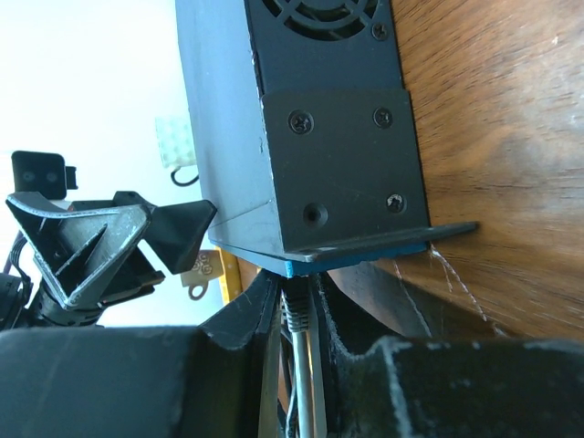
Hey, which is nearer the camera, the surface at (397, 303) or the surface at (70, 326)? Reply in plain English.
Answer: Of the surface at (397, 303) and the surface at (70, 326), the shallower in depth is the surface at (397, 303).
Hey, which is nearer the camera, the surface at (457, 172) or the grey plug at (295, 312)? Reply in plain English.
Answer: Of the surface at (457, 172) and the grey plug at (295, 312), the shallower in depth is the surface at (457, 172).
Hey, which is nearer the camera, the surface at (172, 247) or the surface at (61, 297)? Reply in plain English.
Answer: Of the surface at (172, 247) and the surface at (61, 297), the shallower in depth is the surface at (61, 297).
Hey, which is nearer the camera, the surface at (167, 172) or the surface at (452, 294)? Reply in plain English.
Answer: Of the surface at (167, 172) and the surface at (452, 294), the shallower in depth is the surface at (452, 294).
Estimate the real-world distance between the surface at (167, 172) and the surface at (172, 247). Reply in plain English.
Answer: The segment joining the surface at (167, 172) and the surface at (172, 247) has a length of 47.2 centimeters.
